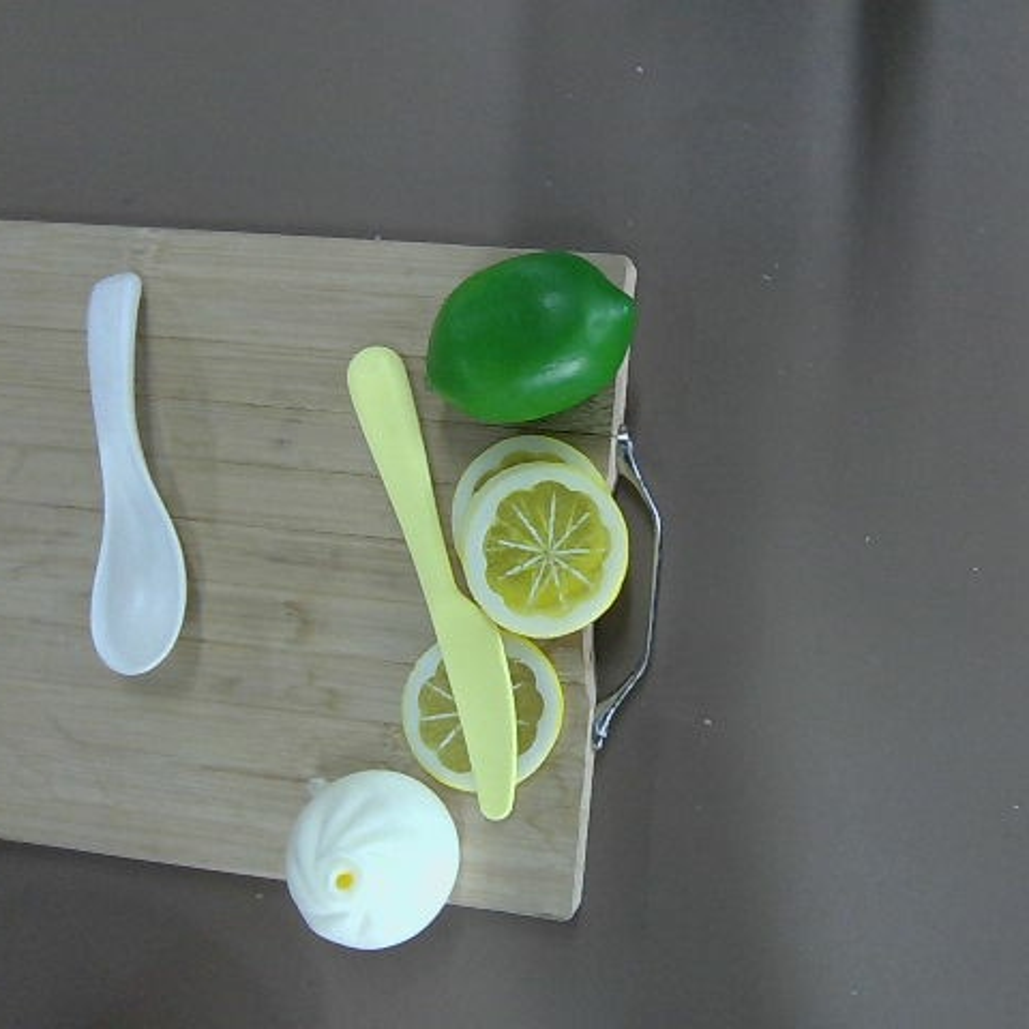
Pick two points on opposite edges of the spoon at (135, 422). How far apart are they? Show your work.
Real size ≈ 14.7 cm
Endpoints: (133, 275), (139, 674)
Size in pixels = √((139 - 133)² + (674 - 275)²) = 399 px
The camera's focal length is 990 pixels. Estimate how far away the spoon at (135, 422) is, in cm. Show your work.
Depth = focal length × real size / size in pixels = 990 × 14.7 / 399 = 36.5 cm
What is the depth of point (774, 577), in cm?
36.1
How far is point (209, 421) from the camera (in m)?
0.370
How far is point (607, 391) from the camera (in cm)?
35.2
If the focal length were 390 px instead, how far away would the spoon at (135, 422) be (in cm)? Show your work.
Depth = focal length × real size / size in pixels = 390 × 14.7 / 399 = 14.4 cm
